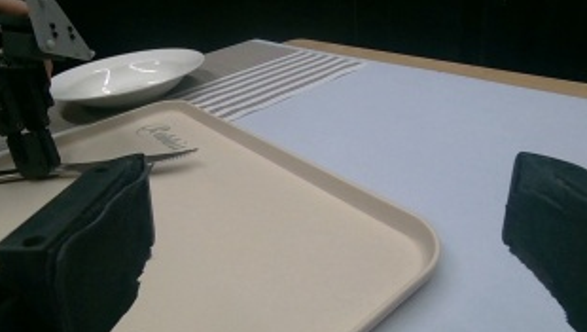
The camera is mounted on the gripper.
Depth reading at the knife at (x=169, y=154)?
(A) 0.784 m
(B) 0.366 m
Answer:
(B)
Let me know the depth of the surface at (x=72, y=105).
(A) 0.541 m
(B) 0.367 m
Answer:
(A)
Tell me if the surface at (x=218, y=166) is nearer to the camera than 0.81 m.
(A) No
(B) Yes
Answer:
(B)
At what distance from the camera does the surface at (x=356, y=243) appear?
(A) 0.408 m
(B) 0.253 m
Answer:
(B)
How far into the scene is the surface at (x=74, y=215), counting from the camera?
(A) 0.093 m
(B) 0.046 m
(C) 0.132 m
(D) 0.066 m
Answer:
(D)
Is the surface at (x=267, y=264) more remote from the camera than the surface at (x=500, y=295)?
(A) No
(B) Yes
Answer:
(B)
